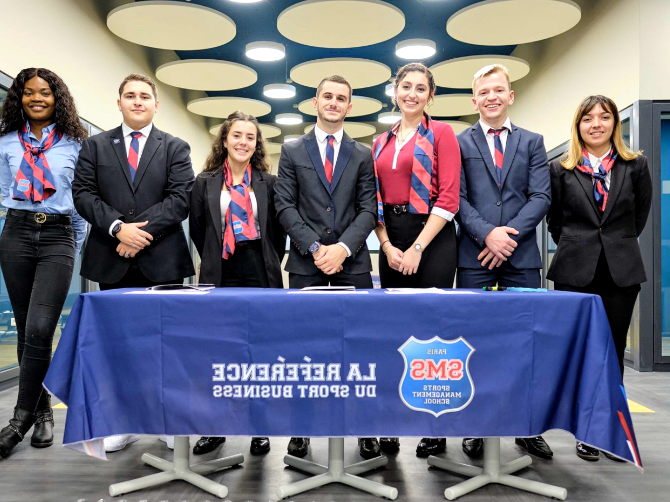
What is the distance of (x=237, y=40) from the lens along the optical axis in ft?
24.3

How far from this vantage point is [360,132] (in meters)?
10.3

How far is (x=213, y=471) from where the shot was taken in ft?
7.02

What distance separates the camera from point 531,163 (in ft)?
8.15

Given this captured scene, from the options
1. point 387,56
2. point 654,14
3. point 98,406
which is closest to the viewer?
point 98,406

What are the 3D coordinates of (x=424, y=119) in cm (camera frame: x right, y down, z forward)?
(42, -61, 248)

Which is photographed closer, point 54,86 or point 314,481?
point 314,481

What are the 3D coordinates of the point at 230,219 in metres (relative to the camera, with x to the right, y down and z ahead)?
(-0.49, -0.15, 2.50)

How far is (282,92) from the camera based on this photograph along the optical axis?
769 centimetres

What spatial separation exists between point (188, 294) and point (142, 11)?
14.2 feet

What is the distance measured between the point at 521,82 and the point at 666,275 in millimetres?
4434

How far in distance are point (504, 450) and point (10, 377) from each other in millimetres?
3411

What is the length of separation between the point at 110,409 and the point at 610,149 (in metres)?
2.47

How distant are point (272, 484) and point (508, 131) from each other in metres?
1.87

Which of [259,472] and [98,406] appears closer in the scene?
[98,406]

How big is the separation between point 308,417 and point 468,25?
192 inches

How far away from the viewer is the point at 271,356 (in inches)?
69.9

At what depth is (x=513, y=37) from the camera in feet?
18.8

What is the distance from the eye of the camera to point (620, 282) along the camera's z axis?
2445 millimetres

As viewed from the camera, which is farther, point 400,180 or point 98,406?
point 400,180

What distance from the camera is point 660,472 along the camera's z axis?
2.25 meters

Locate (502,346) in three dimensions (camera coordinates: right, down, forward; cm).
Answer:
(56, 32, 179)

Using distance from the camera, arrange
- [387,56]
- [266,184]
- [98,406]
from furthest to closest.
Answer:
[387,56] → [266,184] → [98,406]
